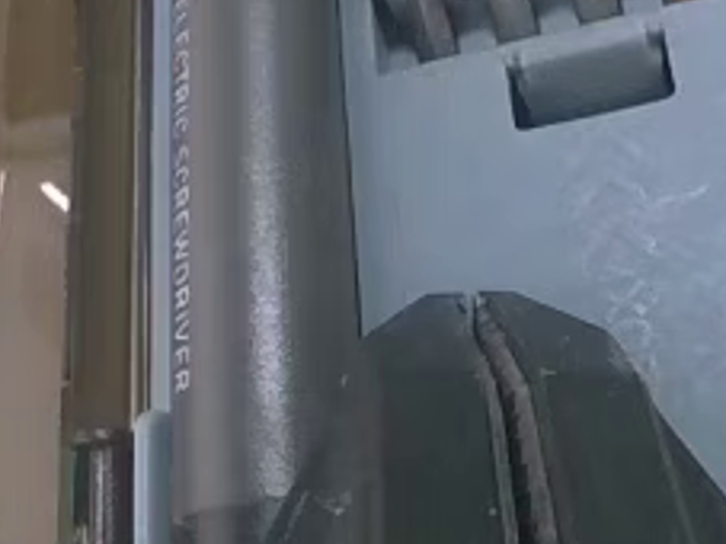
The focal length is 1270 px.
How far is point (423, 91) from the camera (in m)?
0.117
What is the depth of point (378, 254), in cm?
11.0
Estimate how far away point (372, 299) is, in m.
0.108
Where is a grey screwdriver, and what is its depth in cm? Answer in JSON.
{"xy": [263, 296], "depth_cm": 10.4}
